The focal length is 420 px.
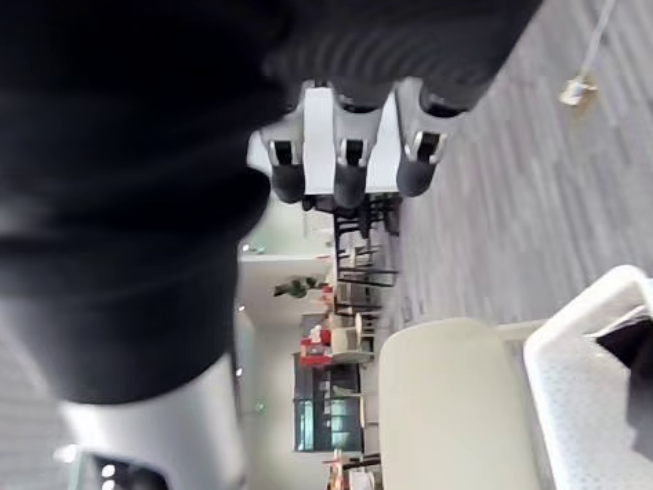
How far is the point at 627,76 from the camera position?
996 mm

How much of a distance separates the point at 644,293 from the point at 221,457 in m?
0.359

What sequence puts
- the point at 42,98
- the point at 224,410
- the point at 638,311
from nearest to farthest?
the point at 42,98 → the point at 224,410 → the point at 638,311

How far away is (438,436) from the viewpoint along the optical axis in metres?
0.532

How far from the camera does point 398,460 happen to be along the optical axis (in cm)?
55.5

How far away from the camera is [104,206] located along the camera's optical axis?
4.9 centimetres

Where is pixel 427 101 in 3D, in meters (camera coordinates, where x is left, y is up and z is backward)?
(-0.029, 0.041, -0.119)

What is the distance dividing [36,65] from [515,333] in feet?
1.926

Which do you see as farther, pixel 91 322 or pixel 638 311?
pixel 638 311

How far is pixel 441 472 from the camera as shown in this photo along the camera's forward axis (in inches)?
20.24

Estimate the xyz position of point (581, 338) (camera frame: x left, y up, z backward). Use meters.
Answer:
(-0.282, -0.104, -0.448)

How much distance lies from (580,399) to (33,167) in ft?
1.845

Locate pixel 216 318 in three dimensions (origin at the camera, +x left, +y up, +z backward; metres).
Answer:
(0.016, -0.011, -0.061)

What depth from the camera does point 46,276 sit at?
4.9 centimetres

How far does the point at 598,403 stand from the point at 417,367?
216mm

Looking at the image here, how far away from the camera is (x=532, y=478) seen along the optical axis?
476 mm

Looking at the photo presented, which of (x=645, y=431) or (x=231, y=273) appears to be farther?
(x=645, y=431)

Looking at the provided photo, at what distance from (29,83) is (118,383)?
35mm

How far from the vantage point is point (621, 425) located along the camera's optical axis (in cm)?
44.6

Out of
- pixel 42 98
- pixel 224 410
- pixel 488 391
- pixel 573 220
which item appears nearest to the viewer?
pixel 42 98

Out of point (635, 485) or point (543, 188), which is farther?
point (543, 188)

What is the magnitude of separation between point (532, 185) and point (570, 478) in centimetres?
129.9

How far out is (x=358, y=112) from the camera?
13.9 centimetres
